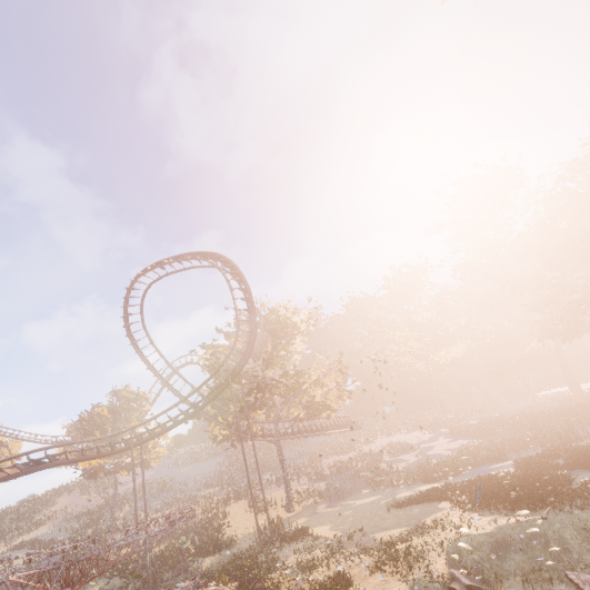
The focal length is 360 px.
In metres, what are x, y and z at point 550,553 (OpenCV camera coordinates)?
(7.52, 7.66, 10.60)

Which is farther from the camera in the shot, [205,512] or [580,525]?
[205,512]

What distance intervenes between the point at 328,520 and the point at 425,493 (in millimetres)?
7284

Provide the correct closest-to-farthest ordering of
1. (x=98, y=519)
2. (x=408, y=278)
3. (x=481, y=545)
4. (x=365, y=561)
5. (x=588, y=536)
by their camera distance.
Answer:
(x=588, y=536)
(x=481, y=545)
(x=365, y=561)
(x=98, y=519)
(x=408, y=278)

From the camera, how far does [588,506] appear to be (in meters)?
13.1

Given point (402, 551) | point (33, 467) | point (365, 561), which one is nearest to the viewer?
point (402, 551)

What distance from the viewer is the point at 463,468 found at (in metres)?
32.7

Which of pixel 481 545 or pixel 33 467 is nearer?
pixel 481 545

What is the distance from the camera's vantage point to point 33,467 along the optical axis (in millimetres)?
22048

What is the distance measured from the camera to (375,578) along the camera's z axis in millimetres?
13496

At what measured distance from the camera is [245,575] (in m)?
15.9

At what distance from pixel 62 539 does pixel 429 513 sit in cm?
4378

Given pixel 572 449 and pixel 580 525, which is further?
pixel 572 449

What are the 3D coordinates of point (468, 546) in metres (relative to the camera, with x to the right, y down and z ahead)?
(5.69, 8.31, 11.73)

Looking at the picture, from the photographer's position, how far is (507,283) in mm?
51308

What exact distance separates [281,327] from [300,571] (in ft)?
75.1

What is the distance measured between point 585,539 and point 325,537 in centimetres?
1290

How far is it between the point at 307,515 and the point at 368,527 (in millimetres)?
11404

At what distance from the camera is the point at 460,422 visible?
50432mm

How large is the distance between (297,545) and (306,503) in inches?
566

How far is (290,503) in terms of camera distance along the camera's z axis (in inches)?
1270

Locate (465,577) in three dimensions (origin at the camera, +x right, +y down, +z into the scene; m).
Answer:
(5.37, 8.97, 11.24)

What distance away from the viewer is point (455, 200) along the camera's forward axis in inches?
2600
